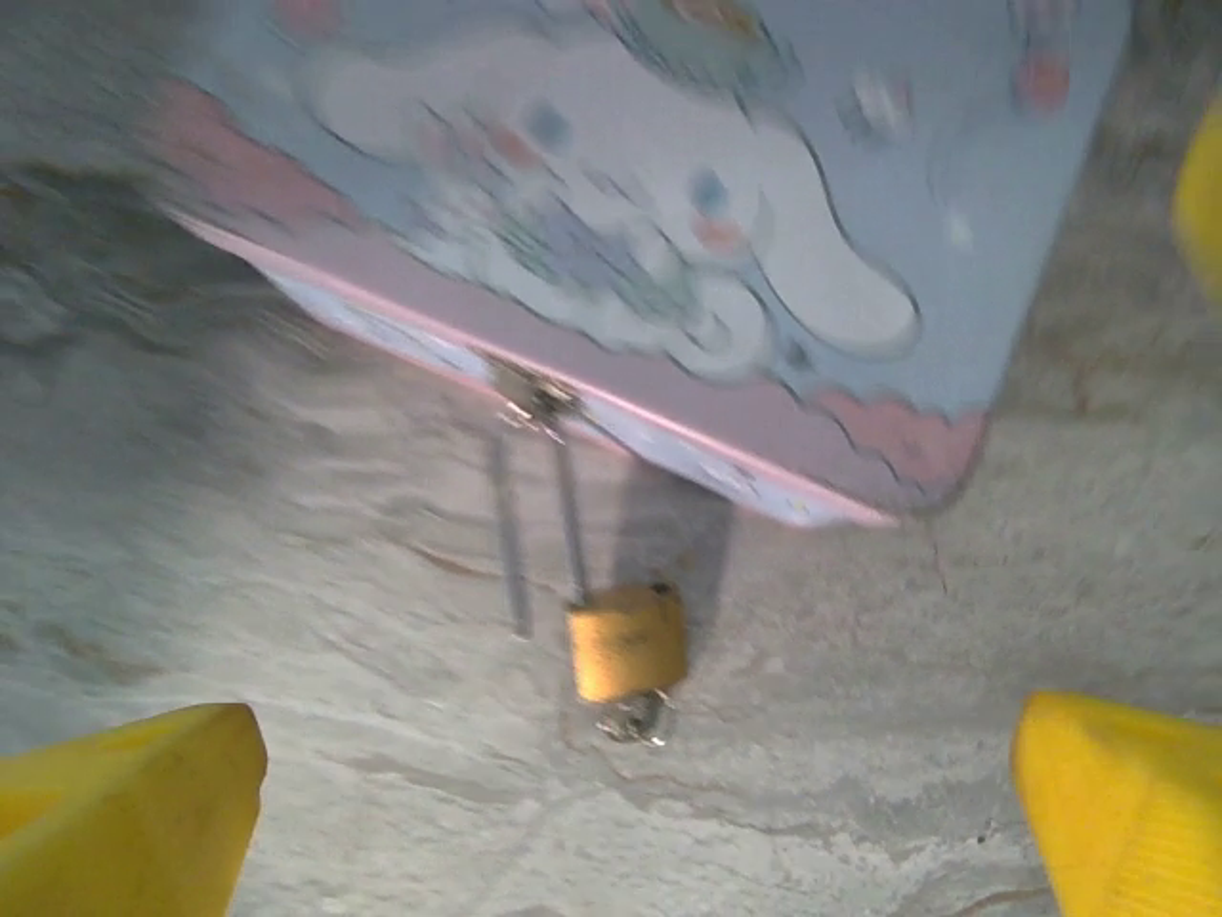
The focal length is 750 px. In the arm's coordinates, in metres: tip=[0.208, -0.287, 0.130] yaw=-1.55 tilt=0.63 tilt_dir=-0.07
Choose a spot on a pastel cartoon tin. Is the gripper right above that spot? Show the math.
Pastel cartoon tin: pixel (632, 190)
Where the gripper would land: (606, 666)
Error right in the image ~ 0.003 m
Error up in the image ~ 0.097 m
Image right, in the arm's axes = (cos(yaw), sin(yaw)) = (cos(-1.55), sin(-1.55)) = (0.021, -1.000)
Image up, in the arm's axes = (-sin(yaw), cos(yaw)) = (1.000, 0.021)
Move = error right * image right + error up * image up = 0.003 * (0.021, -1.000) + 0.097 * (1.000, 0.021) = (0.097, -0.001) m
Goal = tip + move = (0.208, -0.287) + (0.097, -0.001) = (0.305, -0.288) m
Length of the move = sqrt(0.097**2 + (-0.001)**2) = 0.097 m
Lined up (within 0.02 m)? 0.097 >= 0.02, so no
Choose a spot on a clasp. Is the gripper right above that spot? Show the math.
Clasp: pixel (535, 402)
Where the gripper would land: (606, 666)
Error right in the image ~ -0.018 m
Error up in the image ~ 0.063 m
Image right, in the arm's axes = (cos(yaw), sin(yaw)) = (cos(-1.55), sin(-1.55)) = (0.021, -1.000)
Image up, in the arm's axes = (-sin(yaw), cos(yaw)) = (1.000, 0.021)
Move = error right * image right + error up * image up = -0.018 * (0.021, -1.000) + 0.063 * (1.000, 0.021) = (0.063, 0.019) m
Goal = tip + move = (0.208, -0.287) + (0.063, 0.019) = (0.271, -0.268) m
Length of the move = sqrt(0.063**2 + 0.019**2) = 0.066 m
Lined up (within 0.02 m)? 0.066 >= 0.02, so no
